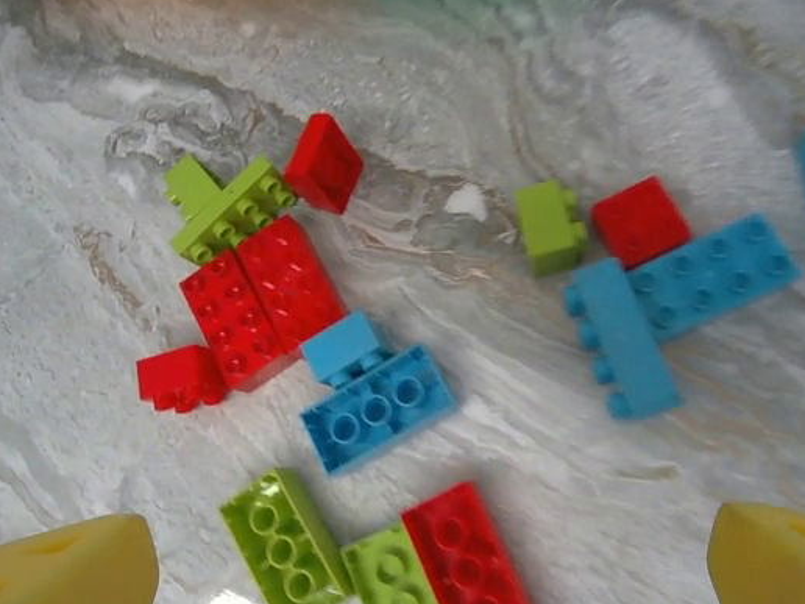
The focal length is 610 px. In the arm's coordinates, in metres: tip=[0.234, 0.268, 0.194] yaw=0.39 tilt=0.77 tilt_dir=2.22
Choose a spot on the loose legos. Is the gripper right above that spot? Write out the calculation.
Loose legos: pixel (376, 401)
Where the gripper would land: (533, 508)
Gap right in the picture: about -0.064 m
Gap up in the picture: about 0.047 m
Picture right, in the arm's axes = (cos(yaw), sin(yaw)) = (cos(0.39), sin(0.39)) = (0.925, 0.380)
Picture up, in the arm's axes = (-sin(yaw), cos(yaw)) = (-0.380, 0.925)
Move = gap right * picture right + gap up * picture up = -0.064 * (0.925, 0.380) + 0.047 * (-0.380, 0.925) = (-0.077, 0.019) m
Goal = tip + move = (0.234, 0.268) + (-0.077, 0.019) = (0.157, 0.287) m
Distance to move = sqrt((-0.077)^2 + 0.019^2) = 0.079 m
Lined up (within 0.02 m)? 0.079 >= 0.02, so no
